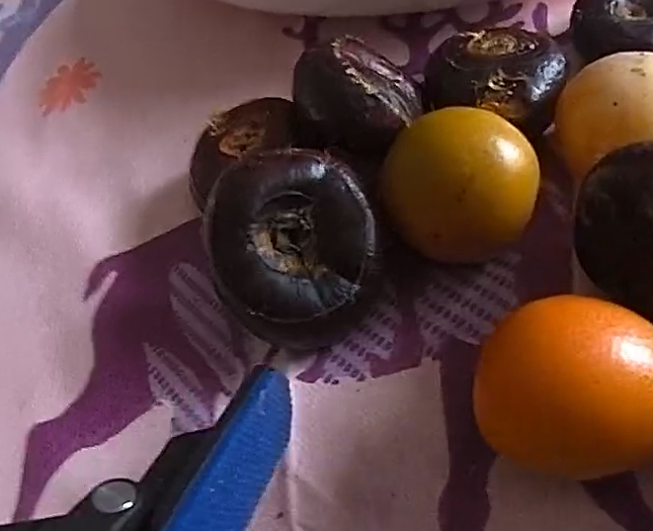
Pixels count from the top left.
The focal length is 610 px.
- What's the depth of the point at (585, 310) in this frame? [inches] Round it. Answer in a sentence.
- Measured from the camera, the point at (585, 310) is 4 in away.
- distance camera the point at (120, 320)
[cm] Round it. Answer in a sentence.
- The estimated depth of the point at (120, 320) from the camera is 16 cm.
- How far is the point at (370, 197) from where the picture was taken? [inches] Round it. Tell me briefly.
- The depth of the point at (370, 197) is 5 in.
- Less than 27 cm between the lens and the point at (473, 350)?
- yes
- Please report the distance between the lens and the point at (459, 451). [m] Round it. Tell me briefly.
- The point at (459, 451) sits 0.12 m from the camera.
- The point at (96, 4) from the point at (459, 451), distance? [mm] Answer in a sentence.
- A straight line from the point at (96, 4) to the point at (459, 451) would be 271 mm long.
